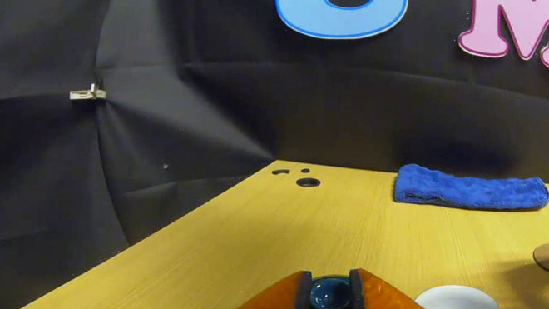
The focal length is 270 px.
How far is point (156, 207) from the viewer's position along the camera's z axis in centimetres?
72.5

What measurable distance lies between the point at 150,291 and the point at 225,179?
537 mm

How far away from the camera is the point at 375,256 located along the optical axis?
31.2 cm

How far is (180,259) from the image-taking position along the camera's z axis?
0.319 m

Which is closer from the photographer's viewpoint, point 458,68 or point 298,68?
point 458,68

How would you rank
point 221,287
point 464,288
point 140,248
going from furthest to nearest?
point 140,248 → point 221,287 → point 464,288

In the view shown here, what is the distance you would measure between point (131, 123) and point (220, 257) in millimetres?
517

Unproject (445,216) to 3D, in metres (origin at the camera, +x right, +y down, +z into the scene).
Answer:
(0.297, 0.128, 0.388)

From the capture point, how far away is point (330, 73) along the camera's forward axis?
55.9cm

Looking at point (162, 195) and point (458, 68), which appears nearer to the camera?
point (458, 68)

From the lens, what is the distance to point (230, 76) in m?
0.658

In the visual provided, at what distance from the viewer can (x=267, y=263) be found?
31.5 cm

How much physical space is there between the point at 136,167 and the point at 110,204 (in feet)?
0.461

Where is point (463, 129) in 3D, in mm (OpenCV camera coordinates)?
(416, -65, 481)

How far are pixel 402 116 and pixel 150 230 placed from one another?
77.1 cm

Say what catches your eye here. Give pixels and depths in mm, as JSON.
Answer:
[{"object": "teacup lid", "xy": [330, 295], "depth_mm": 106}, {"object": "folded blue towel", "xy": [472, 188], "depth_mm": 455}, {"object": "wooden table", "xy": [291, 229], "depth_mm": 403}, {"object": "open white teacup", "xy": [457, 307], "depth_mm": 153}]

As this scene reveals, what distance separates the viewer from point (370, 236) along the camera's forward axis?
364 millimetres

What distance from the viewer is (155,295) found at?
244 mm
